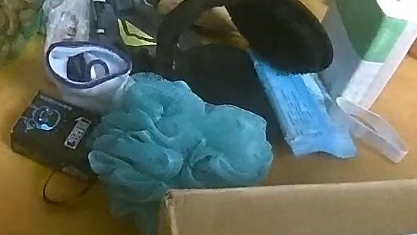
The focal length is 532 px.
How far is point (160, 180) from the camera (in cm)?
32.8
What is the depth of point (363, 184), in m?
0.254
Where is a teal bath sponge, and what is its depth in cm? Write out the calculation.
Pixel: (180, 151)
Endpoints: (98, 179), (240, 108)
Size in the image = √((240 − 98)² + (179 − 108)²) = 159 px
Actual size ≈ 10.5 cm
Depth = focal length × actual size ÷ size in the image = 532 × 10.5 ÷ 159 = 35.1 cm
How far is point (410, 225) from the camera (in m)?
0.291
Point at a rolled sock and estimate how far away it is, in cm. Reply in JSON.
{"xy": [84, 69], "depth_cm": 40.5}
